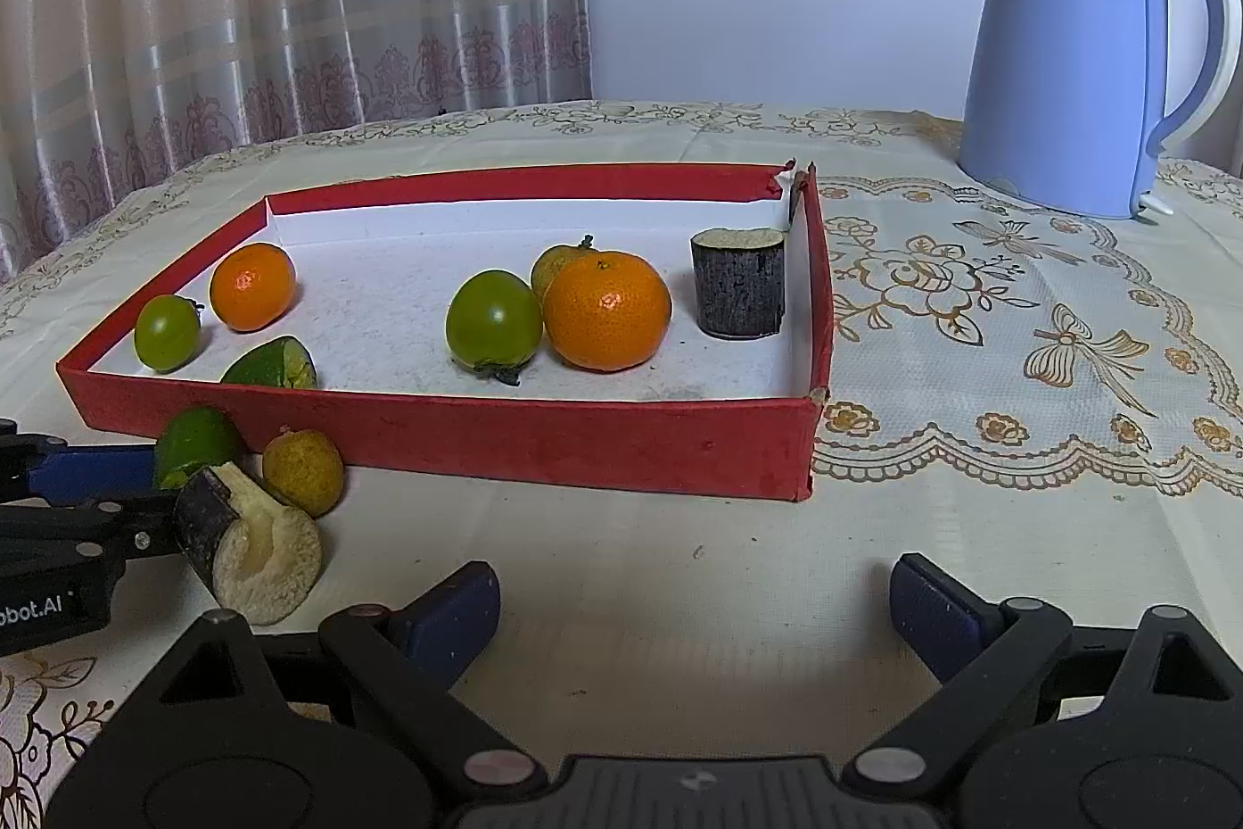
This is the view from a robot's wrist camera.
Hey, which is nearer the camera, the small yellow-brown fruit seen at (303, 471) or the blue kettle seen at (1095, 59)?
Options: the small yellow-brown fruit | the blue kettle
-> the small yellow-brown fruit
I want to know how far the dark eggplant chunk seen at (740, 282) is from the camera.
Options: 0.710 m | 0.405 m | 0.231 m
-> 0.231 m
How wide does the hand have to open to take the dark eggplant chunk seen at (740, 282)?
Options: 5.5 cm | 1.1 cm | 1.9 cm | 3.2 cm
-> 3.2 cm
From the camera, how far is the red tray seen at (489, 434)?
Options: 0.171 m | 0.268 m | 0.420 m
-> 0.171 m
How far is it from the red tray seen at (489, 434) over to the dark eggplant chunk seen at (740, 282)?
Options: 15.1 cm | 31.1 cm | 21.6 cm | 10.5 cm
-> 10.5 cm
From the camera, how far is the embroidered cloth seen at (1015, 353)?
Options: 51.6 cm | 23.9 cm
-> 23.9 cm
